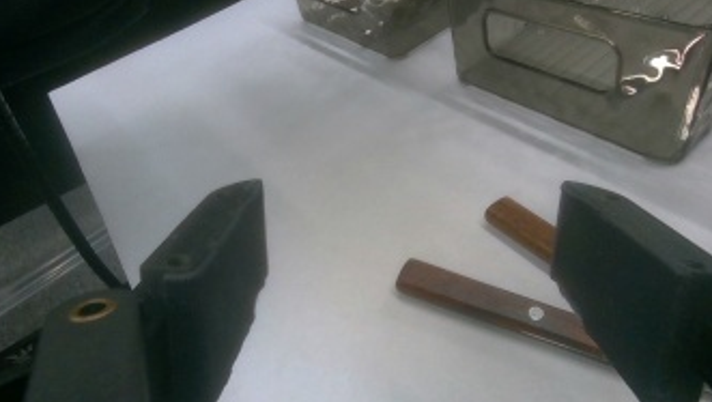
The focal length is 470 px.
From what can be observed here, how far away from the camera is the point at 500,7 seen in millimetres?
248

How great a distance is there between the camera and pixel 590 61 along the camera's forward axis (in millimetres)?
294

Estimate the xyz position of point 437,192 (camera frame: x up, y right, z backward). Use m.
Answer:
(0.005, 0.045, -0.257)

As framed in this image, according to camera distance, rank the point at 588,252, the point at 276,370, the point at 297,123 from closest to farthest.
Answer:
the point at 588,252
the point at 276,370
the point at 297,123

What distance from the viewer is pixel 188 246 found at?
74mm

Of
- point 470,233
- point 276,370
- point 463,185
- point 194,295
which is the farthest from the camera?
point 463,185

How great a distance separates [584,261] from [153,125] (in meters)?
0.367

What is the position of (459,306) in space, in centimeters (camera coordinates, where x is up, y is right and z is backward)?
(-4.5, 4.4, -20.0)

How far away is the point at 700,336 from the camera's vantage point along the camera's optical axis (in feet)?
0.223

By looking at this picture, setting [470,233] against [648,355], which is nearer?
[648,355]

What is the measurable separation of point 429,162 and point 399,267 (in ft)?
0.248

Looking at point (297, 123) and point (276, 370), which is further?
point (297, 123)

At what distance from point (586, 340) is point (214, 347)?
0.497ft

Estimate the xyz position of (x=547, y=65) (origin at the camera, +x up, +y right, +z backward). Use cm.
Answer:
(8.9, 12.5, -29.8)

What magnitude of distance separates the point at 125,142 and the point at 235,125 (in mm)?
94

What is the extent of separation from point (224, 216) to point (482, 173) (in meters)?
0.200

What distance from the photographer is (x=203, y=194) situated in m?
0.306

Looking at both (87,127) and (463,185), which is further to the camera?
(87,127)

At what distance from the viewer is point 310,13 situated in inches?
16.95

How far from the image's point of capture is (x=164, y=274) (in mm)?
67

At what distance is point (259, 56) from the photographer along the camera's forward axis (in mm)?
422

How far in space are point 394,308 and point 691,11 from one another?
29.5cm

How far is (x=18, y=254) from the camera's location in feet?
4.403
